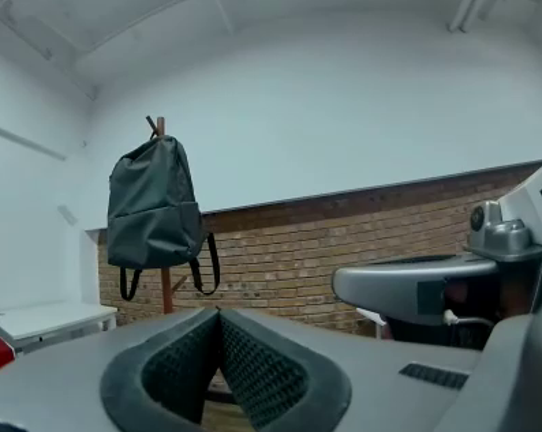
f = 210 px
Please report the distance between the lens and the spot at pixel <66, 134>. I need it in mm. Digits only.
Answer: 1281
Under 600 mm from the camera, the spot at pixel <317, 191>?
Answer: no
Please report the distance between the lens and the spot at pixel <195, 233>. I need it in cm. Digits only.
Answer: 56.4
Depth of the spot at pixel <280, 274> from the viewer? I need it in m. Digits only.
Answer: 1.344
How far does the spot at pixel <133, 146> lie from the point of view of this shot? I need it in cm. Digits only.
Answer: 145.8
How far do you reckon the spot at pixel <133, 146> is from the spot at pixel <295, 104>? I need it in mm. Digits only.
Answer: 1371
